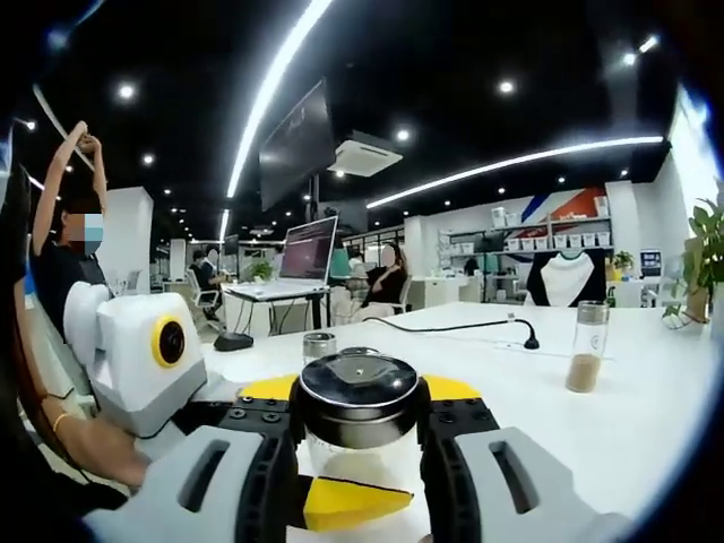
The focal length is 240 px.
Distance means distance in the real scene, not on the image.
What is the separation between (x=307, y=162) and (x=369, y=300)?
6.296ft

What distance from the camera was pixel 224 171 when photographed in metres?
3.577

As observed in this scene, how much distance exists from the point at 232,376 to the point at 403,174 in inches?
185.51

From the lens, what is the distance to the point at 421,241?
571.7 cm

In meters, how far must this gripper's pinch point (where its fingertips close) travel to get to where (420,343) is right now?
0.445

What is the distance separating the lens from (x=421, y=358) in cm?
44.4

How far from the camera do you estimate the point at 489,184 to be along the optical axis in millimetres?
4585

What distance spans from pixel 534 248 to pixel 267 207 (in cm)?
494.4

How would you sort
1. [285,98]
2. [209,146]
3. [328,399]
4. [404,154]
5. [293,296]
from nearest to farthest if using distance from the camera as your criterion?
[328,399] < [293,296] < [285,98] < [209,146] < [404,154]

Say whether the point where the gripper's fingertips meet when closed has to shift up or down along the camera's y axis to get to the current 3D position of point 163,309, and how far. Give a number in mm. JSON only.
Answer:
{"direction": "up", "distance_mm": 36}

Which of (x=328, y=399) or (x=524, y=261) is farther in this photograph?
(x=524, y=261)

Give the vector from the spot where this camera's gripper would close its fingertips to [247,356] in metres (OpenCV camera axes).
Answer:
(-0.246, 0.123, 0.312)

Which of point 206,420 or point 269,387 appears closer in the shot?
point 269,387

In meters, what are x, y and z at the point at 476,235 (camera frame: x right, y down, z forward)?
(1.981, -0.608, 3.675)

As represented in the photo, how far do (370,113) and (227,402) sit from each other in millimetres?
3237

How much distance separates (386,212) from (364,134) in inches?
125.17

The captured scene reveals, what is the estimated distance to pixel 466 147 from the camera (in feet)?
10.752

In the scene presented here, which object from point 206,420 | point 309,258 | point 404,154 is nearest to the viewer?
point 206,420

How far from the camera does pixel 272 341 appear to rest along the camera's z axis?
0.571 meters

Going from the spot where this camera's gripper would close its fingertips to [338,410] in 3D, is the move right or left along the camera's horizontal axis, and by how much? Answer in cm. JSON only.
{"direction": "left", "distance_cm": 1.9}

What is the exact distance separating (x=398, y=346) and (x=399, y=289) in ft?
6.735

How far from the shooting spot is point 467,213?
17.447ft

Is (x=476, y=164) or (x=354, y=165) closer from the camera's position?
(x=354, y=165)

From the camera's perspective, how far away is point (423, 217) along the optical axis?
240.67 inches

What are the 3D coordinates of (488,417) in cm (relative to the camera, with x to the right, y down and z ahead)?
(4.4, 5.0, 6.2)

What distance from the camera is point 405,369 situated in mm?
108

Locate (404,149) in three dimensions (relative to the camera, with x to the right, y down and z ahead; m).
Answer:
(0.725, -1.974, 3.472)
